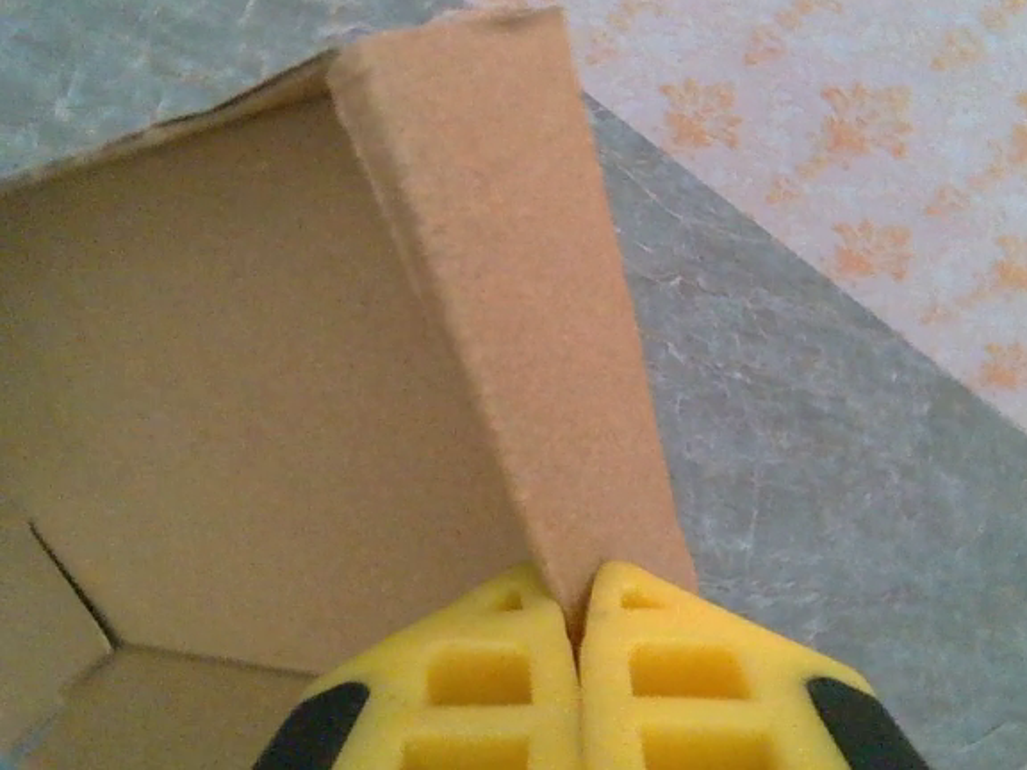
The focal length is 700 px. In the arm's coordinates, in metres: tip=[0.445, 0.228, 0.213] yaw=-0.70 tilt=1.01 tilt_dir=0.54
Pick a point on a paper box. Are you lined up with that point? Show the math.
Paper box: at (214, 378)
Going straight down, the gripper lands at: (329, 658)
Gap right in the picture ~ -0.052 m
Gap up in the picture ~ 0.048 m
Picture right, in the arm's axes = (cos(yaw), sin(yaw)) = (cos(-0.70), sin(-0.70)) = (0.765, -0.644)
Picture up, in the arm's axes = (-sin(yaw), cos(yaw)) = (0.644, 0.765)
Move = gap right * picture right + gap up * picture up = -0.052 * (0.765, -0.644) + 0.048 * (0.644, 0.765) = (-0.009, 0.070) m
Goal = tip + move = (0.445, 0.228) + (-0.009, 0.070) = (0.436, 0.298) m
Length of the move = sqrt((-0.009)**2 + 0.070**2) = 0.071 m
Lined up (within 0.02 m)? 0.071 >= 0.02, so no
